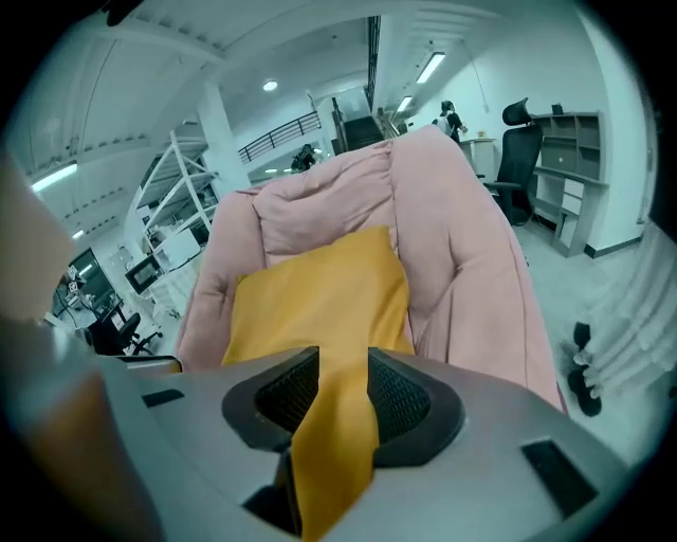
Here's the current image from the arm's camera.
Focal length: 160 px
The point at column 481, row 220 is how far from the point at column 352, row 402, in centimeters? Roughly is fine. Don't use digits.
twenty-six centimetres
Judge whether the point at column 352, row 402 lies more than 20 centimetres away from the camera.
no
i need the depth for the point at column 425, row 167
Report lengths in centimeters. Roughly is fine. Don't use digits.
twenty-three centimetres
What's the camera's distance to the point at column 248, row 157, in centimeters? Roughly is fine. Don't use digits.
six hundred eleven centimetres
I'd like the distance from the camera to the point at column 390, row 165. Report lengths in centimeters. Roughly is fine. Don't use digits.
thirty centimetres
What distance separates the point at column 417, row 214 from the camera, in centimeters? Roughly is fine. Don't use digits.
twenty-four centimetres
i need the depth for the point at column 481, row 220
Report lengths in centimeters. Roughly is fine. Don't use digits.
seventeen centimetres
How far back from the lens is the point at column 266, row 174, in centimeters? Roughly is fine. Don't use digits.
six hundred forty centimetres
